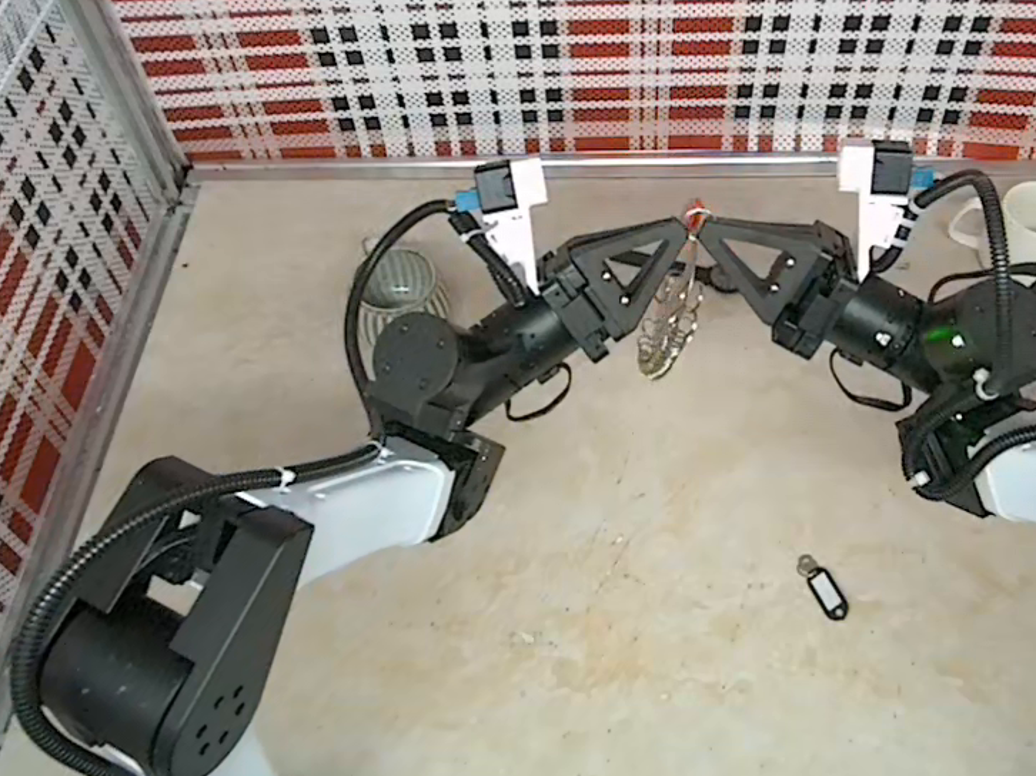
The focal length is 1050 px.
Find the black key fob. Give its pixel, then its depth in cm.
(819, 581), 90.9 cm
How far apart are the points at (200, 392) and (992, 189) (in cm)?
80.5
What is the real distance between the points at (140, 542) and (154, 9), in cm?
79.5
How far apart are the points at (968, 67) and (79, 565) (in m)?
1.047
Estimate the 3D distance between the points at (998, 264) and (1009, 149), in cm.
76.5
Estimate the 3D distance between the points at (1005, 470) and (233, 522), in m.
0.449
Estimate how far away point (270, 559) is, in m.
0.483
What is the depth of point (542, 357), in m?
0.713
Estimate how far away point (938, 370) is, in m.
0.681
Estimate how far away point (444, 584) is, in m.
0.915
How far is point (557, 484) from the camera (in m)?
0.977
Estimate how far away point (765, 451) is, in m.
1.015
